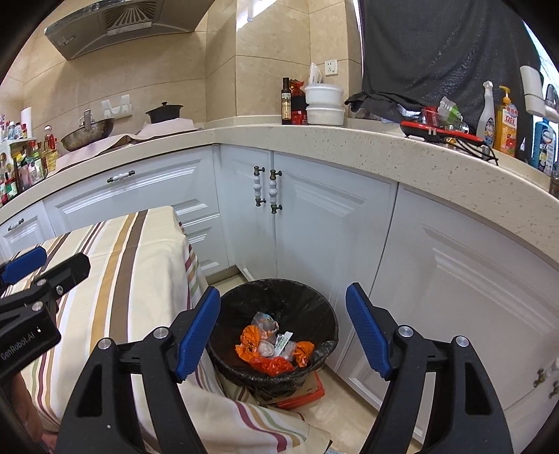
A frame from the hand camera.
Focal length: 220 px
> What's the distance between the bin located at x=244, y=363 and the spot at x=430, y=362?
16.0 inches
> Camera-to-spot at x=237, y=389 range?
15.2 inches
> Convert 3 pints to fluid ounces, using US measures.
48 fluid ounces
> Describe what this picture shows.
A robot or hand-held gripper with blue-tipped fingers is in a kitchen with pale cabinets, a curved countertop holding bottles and cookware, a striped cloth, and a black tub with orange and clear plastic in it.
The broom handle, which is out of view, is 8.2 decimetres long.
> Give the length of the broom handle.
8.2 decimetres
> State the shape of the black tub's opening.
Round
